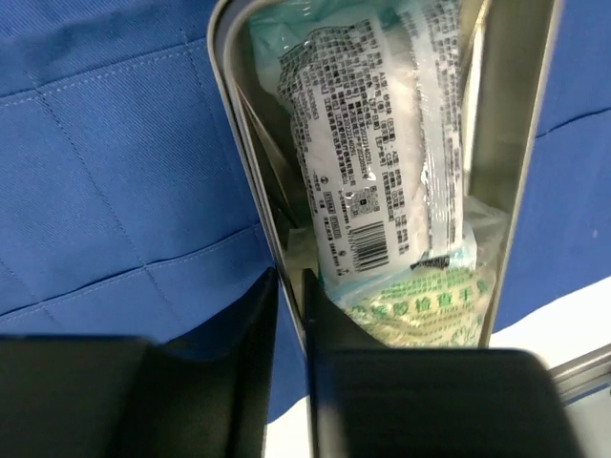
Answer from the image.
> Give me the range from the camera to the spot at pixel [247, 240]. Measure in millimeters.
Approximately 145 mm.
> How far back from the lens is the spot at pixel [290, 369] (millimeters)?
Approximately 201 mm.
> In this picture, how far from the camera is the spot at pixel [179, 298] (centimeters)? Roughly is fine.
Approximately 15 cm.
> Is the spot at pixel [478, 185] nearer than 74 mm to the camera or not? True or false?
False.
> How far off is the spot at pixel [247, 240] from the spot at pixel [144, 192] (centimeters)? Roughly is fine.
Approximately 4 cm.
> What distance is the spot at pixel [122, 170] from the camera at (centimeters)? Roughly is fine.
Approximately 12 cm.
